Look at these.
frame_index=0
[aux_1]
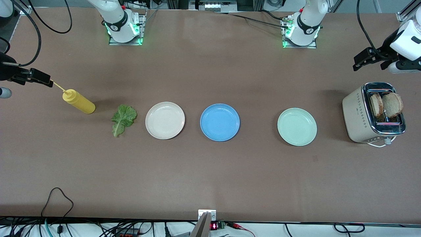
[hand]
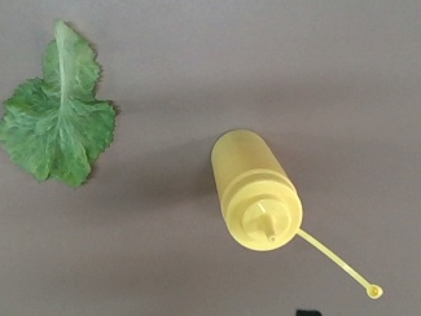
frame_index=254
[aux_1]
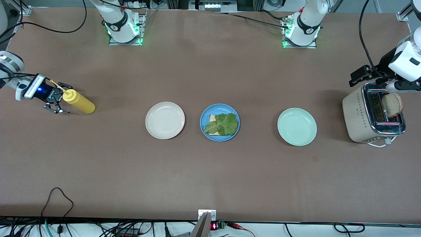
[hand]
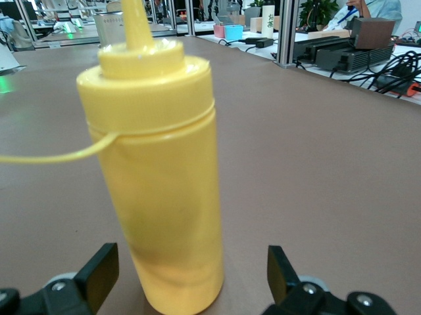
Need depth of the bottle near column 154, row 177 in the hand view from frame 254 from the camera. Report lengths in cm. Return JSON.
{"estimate_cm": 11.1}
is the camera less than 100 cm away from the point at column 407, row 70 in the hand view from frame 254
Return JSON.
{"estimate": true}
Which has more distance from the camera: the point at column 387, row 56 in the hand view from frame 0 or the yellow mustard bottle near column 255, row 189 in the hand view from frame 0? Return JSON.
{"estimate": "point at column 387, row 56 in the hand view from frame 0"}
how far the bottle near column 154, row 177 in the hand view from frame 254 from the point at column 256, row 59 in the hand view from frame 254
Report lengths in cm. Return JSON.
{"estimate_cm": 93.6}
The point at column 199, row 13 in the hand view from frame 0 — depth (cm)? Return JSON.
{"estimate_cm": 51.3}
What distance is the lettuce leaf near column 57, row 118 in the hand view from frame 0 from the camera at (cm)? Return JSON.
{"estimate_cm": 51.8}
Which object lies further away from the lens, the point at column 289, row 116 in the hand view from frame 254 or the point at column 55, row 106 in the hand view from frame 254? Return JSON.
{"estimate": "point at column 55, row 106 in the hand view from frame 254"}
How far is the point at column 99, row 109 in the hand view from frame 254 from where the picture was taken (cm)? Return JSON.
{"estimate_cm": 9.9}
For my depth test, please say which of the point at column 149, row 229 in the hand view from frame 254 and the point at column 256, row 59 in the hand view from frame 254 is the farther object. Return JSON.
{"estimate": "point at column 256, row 59 in the hand view from frame 254"}
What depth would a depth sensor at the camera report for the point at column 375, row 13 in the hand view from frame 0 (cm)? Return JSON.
{"estimate_cm": 52.4}
